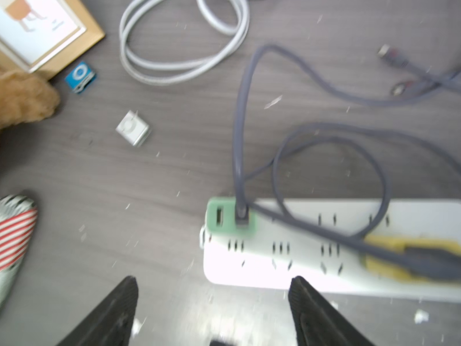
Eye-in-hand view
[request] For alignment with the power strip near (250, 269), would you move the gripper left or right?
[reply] right
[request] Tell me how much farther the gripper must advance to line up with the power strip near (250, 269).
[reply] 61mm
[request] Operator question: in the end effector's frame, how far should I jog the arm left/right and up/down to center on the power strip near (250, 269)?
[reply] right 30mm, then down 65mm
